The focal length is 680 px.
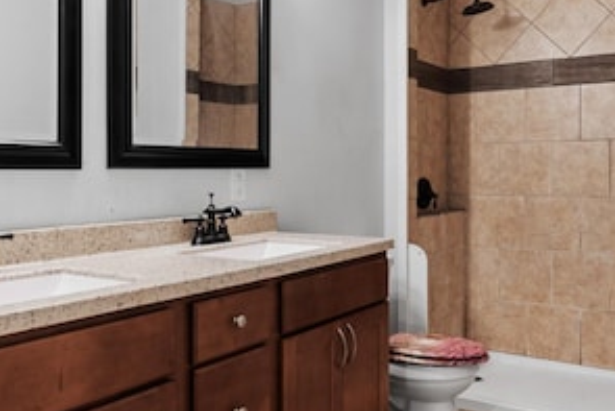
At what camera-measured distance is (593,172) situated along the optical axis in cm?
340

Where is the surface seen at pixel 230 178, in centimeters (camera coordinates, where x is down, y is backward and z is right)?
(-10, -241, -26)

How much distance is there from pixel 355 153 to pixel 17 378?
79.4 inches

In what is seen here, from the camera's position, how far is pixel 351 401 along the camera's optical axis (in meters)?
2.10

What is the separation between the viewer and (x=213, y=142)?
231 cm

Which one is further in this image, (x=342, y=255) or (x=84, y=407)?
(x=342, y=255)

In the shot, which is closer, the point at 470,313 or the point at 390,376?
the point at 390,376

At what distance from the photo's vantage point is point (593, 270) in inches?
135

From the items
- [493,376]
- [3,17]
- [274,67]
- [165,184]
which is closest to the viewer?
[3,17]

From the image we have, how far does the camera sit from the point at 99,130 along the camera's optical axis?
6.42ft

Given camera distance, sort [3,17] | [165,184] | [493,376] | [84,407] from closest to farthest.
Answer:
[84,407] → [3,17] → [165,184] → [493,376]

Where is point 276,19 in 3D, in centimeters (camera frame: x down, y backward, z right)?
(-71, -257, -11)

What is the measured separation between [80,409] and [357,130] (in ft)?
6.46

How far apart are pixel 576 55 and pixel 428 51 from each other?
786mm

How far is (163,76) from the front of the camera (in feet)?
6.99

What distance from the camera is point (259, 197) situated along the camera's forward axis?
8.29 feet

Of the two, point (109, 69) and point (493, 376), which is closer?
point (109, 69)

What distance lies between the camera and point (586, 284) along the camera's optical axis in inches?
136

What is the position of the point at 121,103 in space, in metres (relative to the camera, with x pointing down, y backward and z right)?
(-0.30, -1.99, -0.52)

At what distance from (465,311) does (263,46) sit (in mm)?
2111

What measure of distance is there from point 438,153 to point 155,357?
103 inches

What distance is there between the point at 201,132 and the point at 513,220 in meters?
2.09

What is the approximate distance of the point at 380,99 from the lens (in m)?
3.18
